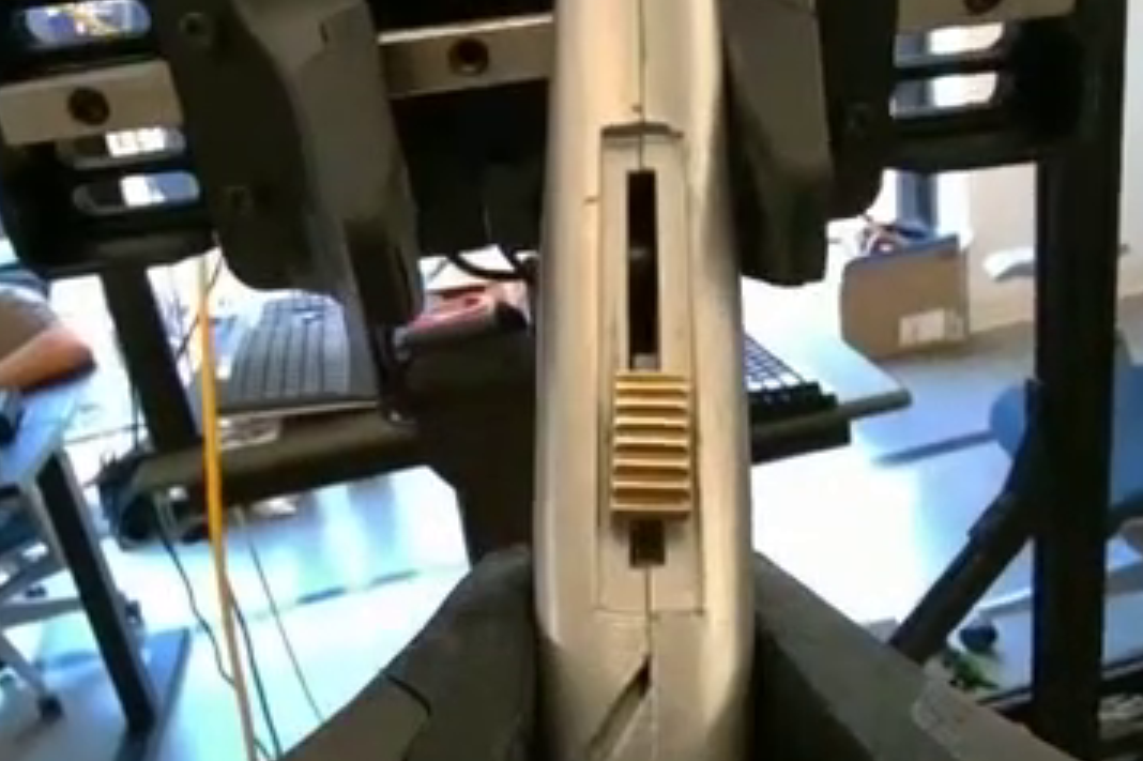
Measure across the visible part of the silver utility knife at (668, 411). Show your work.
Real size ≈ 1.7 cm
Edges: (540, 411), (743, 411)
Size in pixels = 743 - 540 = 203 px
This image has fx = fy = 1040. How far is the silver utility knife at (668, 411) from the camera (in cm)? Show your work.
Distance from the camera = focal length × real size / size in pixels = 1040 × 1.7 / 203 = 8.7 cm
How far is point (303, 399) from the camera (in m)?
1.06
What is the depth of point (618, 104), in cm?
9.7
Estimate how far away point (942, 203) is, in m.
3.15
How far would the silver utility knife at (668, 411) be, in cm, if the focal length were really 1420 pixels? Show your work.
Distance from the camera = focal length × real size / size in pixels = 1420 × 1.7 / 203 = 11.9 cm
